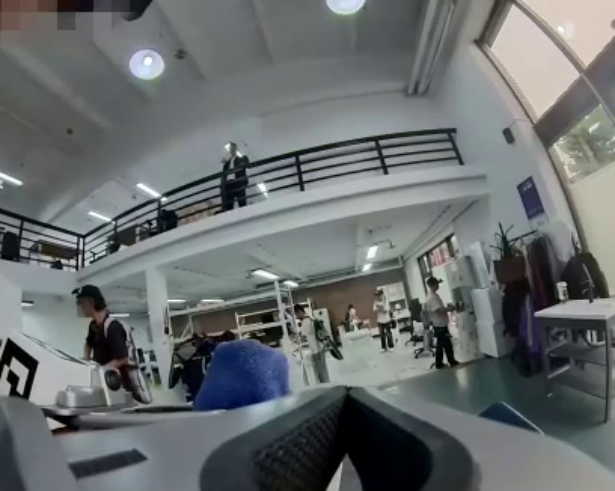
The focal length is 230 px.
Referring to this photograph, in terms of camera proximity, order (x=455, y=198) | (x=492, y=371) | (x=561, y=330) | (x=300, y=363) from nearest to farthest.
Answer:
(x=561, y=330)
(x=492, y=371)
(x=455, y=198)
(x=300, y=363)

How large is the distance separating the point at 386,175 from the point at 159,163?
4.766m

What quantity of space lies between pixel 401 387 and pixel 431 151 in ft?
11.871

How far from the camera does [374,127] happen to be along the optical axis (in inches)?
141.13

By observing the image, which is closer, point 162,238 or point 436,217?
point 162,238

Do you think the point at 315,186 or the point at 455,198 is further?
the point at 315,186

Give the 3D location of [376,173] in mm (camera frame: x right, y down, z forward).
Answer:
(1004, -1106, 3324)

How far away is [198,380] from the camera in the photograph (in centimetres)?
220.5

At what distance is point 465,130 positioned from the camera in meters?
2.927

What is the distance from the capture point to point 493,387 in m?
1.574

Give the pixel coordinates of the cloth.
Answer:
(238, 374)

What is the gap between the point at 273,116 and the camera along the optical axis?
4113 millimetres

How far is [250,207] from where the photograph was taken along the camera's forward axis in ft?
10.524

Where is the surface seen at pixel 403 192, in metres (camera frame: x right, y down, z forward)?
(1.272, -0.758, 2.919)

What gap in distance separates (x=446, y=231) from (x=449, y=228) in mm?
187

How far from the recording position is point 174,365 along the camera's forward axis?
7.139ft

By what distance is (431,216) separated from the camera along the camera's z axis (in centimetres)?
421.8

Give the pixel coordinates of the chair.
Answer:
(517, 416)

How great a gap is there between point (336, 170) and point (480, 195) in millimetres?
2159
